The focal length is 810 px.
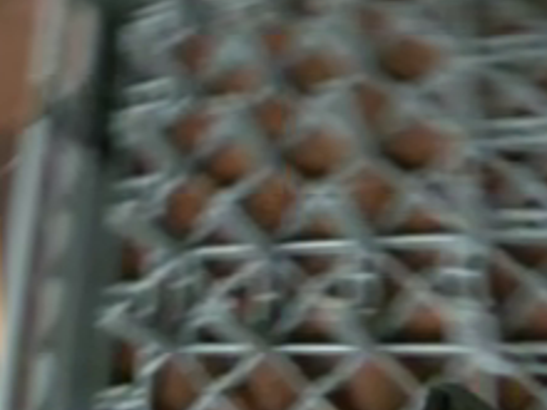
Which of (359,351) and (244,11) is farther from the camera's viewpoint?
(244,11)

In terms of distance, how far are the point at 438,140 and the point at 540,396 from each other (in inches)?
5.44

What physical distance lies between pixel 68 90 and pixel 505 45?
0.792ft

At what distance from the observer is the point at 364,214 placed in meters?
0.453

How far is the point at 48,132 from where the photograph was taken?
0.433 metres

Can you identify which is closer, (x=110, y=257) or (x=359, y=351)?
(x=359, y=351)

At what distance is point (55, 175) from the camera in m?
0.435

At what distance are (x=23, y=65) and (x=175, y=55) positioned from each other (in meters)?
0.132

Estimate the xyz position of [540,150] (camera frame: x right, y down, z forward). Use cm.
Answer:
(13.0, -2.8, 43.6)

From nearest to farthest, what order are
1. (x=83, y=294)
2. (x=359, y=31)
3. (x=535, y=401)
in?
1. (x=535, y=401)
2. (x=83, y=294)
3. (x=359, y=31)

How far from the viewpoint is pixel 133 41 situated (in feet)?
1.742

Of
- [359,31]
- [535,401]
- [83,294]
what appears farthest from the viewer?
[359,31]

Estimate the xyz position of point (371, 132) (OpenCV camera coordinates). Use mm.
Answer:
(52, -40, 465)

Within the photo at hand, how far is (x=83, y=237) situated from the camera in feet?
1.495

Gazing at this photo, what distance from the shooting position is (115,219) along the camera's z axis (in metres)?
0.487

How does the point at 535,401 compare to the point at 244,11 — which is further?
the point at 244,11

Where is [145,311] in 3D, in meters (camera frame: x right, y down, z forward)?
(-0.075, 0.062, 0.465)

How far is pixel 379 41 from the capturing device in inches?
19.10

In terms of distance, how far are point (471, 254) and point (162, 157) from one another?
0.184 metres

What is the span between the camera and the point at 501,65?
456 mm

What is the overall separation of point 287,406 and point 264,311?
0.050 meters

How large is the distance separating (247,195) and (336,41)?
10.6 centimetres

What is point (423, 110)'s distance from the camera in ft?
1.507
